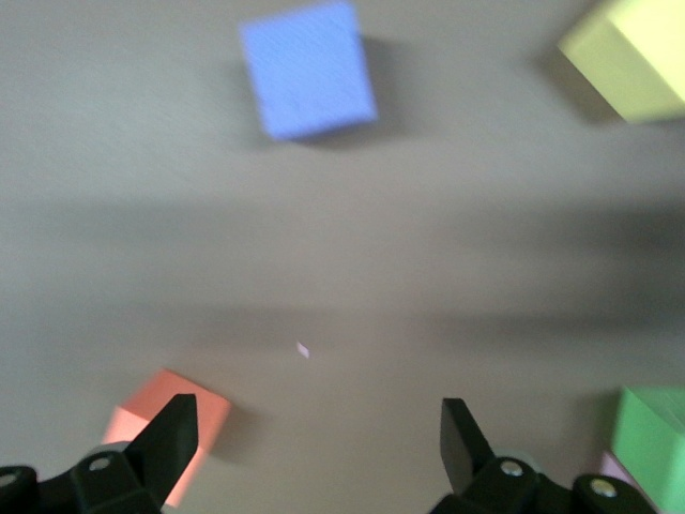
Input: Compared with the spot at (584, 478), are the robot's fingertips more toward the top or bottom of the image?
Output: Top
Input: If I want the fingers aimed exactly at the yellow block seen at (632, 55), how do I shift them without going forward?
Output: 6.4 inches to the right; 6.6 inches up
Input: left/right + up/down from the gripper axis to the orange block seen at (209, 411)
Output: 3.8 inches to the left; 2.6 inches down
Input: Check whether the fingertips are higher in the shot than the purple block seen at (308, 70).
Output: No
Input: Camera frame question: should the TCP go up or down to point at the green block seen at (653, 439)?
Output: Down
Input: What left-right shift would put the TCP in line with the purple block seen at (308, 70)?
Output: 0.4 inches to the left
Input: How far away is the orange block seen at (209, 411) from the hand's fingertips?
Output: Roughly 7.4 inches
